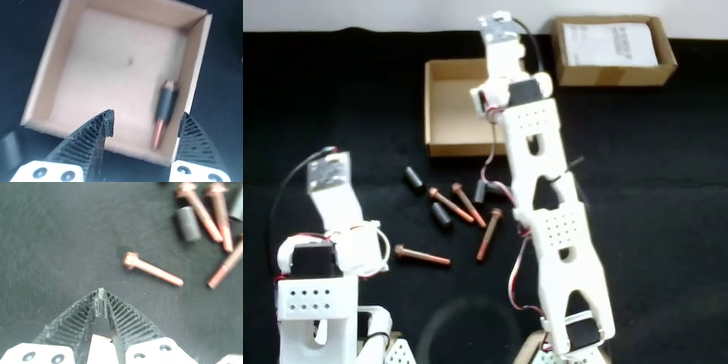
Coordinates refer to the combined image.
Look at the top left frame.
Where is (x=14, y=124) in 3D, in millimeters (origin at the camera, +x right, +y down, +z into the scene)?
(-122, 42, 200)

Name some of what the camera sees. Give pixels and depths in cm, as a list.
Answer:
- cardboard box [198,60]: 16.2 cm

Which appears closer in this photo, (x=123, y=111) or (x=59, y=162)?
(x=59, y=162)

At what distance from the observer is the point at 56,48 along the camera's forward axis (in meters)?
0.176

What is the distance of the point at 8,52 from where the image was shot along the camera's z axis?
203 mm

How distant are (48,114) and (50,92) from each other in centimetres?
2.7

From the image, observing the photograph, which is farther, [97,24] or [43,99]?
[97,24]

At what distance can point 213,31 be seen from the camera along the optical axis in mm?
204

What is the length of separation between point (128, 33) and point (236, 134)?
174 mm

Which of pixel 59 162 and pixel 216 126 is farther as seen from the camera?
pixel 216 126

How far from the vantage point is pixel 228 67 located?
203 millimetres

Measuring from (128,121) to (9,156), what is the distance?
0.135 meters

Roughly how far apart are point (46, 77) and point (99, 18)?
3.57 inches

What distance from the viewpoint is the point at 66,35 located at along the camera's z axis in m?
0.189

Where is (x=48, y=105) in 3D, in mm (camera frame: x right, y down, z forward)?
(-76, 18, 184)

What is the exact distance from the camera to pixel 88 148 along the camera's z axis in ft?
0.298

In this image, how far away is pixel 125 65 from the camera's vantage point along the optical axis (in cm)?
19.6

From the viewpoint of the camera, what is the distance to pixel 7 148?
0.185 meters
